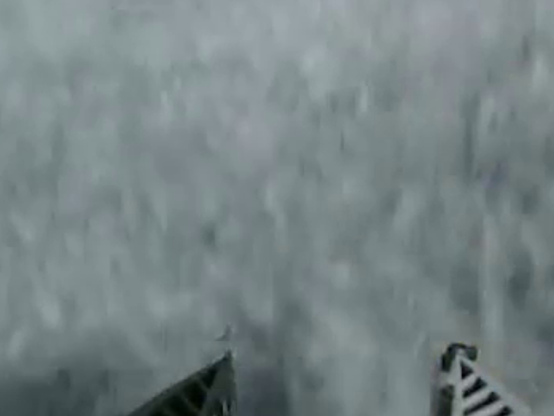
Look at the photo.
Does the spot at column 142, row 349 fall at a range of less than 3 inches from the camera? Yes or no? No.
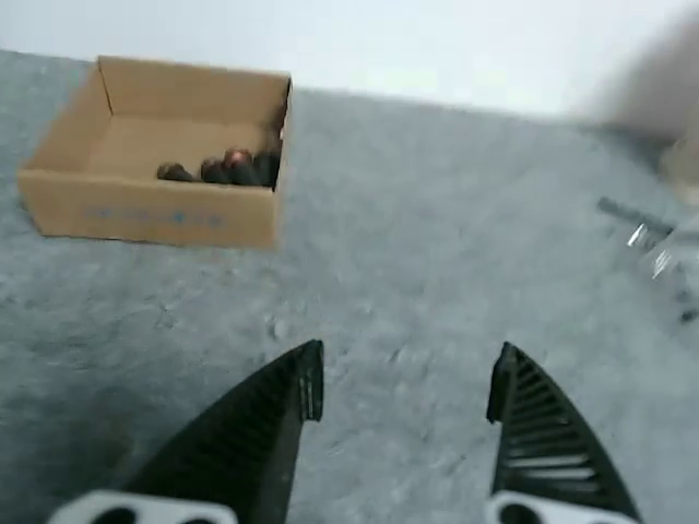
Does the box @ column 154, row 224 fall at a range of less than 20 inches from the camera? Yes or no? Yes.
